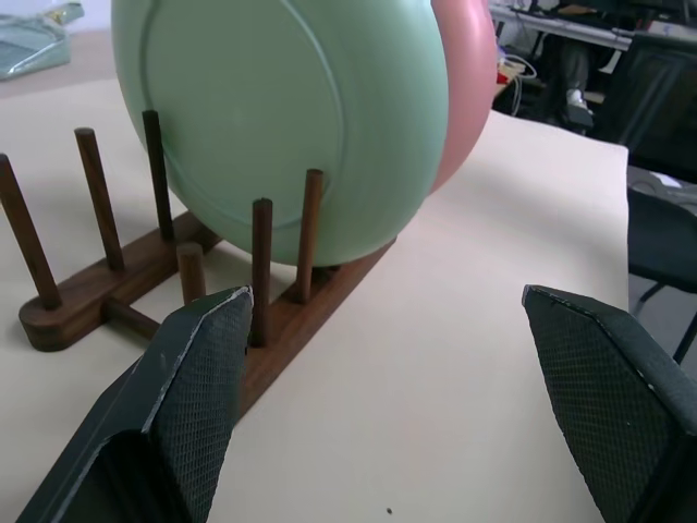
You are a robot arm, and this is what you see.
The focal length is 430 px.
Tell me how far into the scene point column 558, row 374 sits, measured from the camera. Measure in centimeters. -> approximately 8.7 cm
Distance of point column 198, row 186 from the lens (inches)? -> approximately 9.8 in
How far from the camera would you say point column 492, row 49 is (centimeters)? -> approximately 26.0 cm
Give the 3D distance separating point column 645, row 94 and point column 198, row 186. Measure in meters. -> approximately 1.305 m
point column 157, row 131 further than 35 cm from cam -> no
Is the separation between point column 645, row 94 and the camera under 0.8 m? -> no
